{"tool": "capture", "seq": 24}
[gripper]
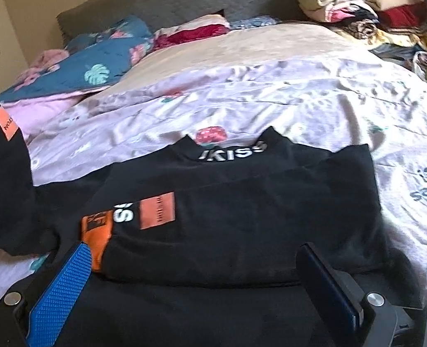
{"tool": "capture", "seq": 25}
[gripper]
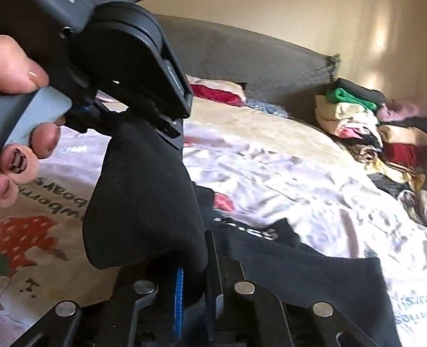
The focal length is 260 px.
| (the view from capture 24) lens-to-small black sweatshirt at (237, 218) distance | 26.4 centimetres |
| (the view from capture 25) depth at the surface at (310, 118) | 186.7 centimetres |
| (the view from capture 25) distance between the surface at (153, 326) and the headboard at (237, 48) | 208.5 centimetres |
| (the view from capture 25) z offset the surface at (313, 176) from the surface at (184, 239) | 50.7 centimetres |
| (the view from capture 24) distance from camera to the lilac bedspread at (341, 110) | 40.8 centimetres |
